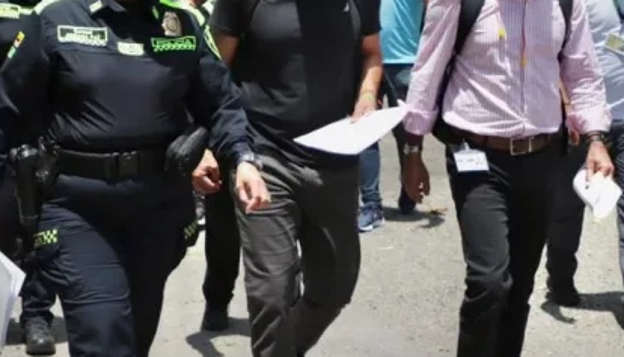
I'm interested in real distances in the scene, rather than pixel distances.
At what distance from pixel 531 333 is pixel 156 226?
10.1ft

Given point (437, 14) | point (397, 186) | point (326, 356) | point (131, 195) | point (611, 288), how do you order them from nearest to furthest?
point (131, 195) < point (437, 14) < point (326, 356) < point (611, 288) < point (397, 186)

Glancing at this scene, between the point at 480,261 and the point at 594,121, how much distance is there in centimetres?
76

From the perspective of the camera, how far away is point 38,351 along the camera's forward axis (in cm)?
697

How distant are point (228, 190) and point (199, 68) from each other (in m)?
1.99

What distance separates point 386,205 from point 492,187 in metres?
5.59

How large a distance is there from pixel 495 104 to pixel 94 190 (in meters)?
1.66

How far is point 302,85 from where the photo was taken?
5.75 metres

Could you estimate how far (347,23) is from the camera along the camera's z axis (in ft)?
19.2

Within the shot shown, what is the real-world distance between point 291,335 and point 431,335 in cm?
199

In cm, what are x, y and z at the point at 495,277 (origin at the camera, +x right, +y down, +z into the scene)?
(66, 36, 556)

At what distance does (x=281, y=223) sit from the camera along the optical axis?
564 cm

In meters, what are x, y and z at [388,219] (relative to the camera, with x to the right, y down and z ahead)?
(0.53, 0.28, 10.61)

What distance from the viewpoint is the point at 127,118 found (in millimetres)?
4815

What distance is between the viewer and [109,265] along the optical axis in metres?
4.83

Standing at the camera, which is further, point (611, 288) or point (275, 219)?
point (611, 288)

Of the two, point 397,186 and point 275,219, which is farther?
point 397,186

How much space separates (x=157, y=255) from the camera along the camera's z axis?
16.4 feet

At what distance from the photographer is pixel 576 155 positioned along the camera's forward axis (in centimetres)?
770

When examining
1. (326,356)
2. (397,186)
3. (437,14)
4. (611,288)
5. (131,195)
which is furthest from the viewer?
(397,186)

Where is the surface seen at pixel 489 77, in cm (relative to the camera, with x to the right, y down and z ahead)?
(66, -38, 573)

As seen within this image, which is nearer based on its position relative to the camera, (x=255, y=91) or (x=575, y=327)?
(x=255, y=91)

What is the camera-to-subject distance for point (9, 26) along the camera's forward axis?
7.01 m
